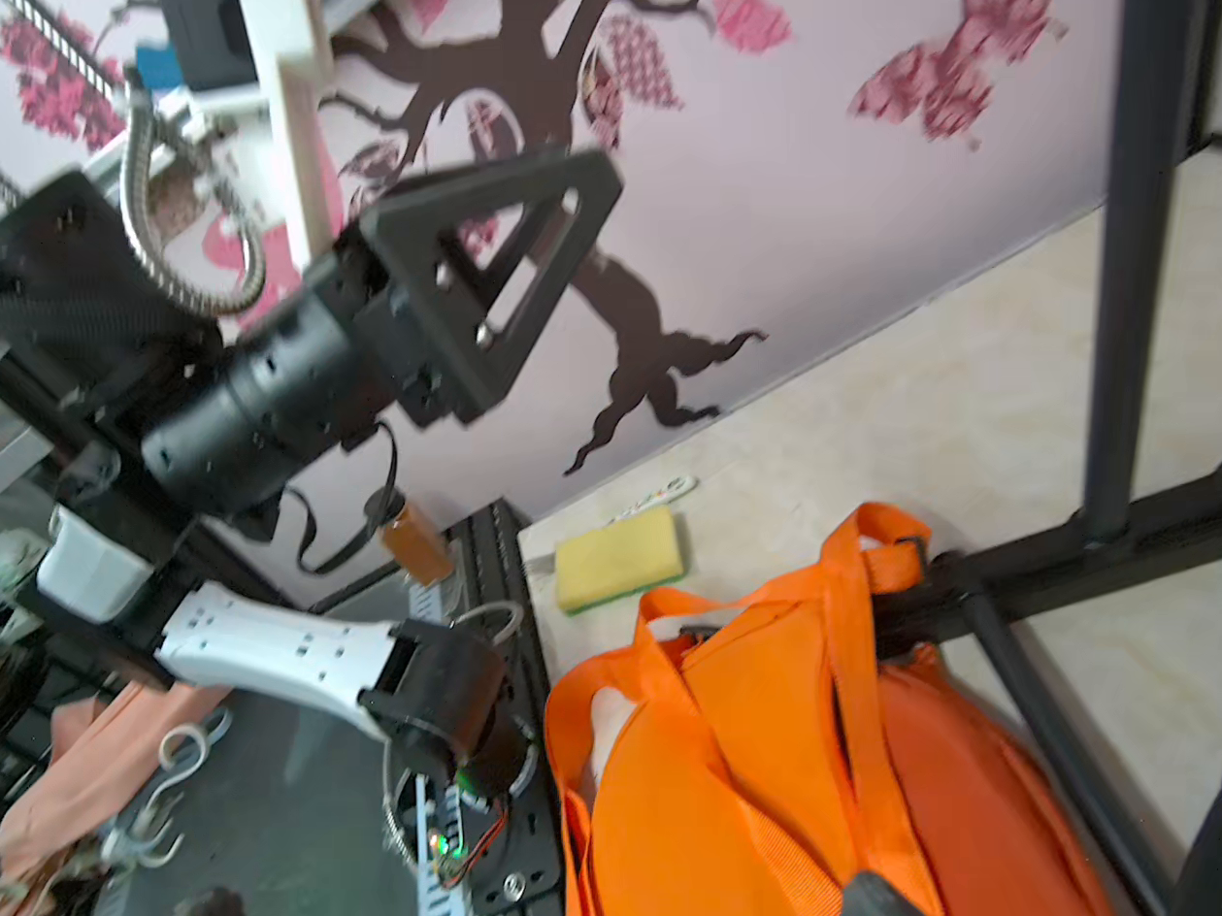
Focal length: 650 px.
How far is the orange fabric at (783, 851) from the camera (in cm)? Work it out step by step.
Actual span ≈ 26.6 cm
Endpoints: (567, 914), (1042, 777)
Span in pixels = √((1042 - 567)² + (914 - 777)²) = 494 px
Distance = focal length · actual span / span in pixels = 650 · 26.6 / 494 = 35.0 cm
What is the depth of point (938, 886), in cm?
31.5
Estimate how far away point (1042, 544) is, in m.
0.397
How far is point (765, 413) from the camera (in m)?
0.635
